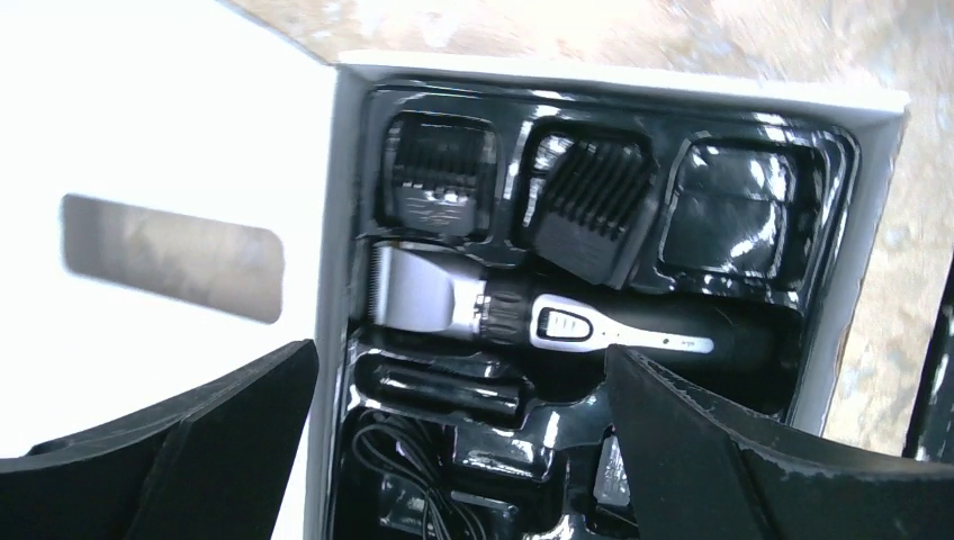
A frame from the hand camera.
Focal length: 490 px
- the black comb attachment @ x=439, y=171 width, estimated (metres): 0.048
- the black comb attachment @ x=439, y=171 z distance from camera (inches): 8.0
